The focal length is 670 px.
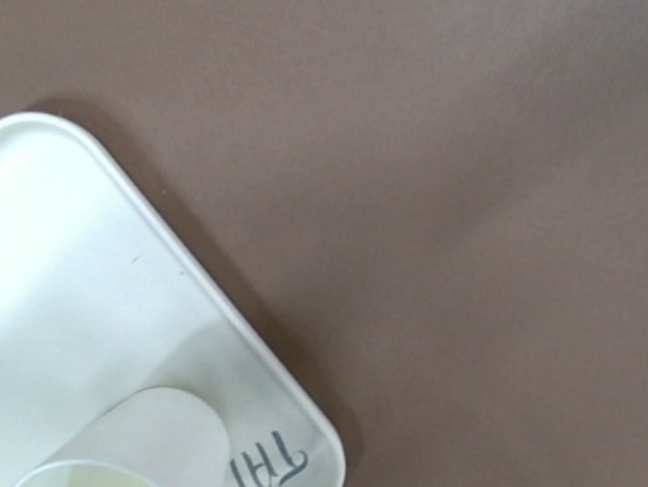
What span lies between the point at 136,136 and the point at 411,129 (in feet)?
0.375

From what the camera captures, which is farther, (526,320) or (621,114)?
(526,320)

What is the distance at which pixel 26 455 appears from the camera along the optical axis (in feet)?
1.063

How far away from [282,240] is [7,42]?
13.7cm

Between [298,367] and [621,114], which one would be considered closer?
[621,114]

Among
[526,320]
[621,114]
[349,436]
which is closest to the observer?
[621,114]

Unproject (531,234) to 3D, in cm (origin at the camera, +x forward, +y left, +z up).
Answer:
(27.5, -8.6, 0.3)

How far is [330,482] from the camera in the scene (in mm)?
300

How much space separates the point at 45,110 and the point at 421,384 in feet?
0.654

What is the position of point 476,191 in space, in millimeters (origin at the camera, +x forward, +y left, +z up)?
(274, -63, 21)

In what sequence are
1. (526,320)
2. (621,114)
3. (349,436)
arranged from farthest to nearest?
(349,436) > (526,320) > (621,114)

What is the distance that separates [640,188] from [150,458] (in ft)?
0.715

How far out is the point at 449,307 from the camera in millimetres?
285

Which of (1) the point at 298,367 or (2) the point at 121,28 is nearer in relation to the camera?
(2) the point at 121,28

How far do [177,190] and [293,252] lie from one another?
5.5cm

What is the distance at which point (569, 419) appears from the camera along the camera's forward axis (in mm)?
289

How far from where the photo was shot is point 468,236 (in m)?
0.278

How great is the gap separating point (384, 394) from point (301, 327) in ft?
0.160

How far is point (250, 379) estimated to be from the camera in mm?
301

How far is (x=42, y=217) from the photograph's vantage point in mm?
294

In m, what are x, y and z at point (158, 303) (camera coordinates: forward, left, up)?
(0.297, 0.073, -0.027)

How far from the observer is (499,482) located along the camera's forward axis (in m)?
0.300

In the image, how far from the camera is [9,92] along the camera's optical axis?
0.289 metres
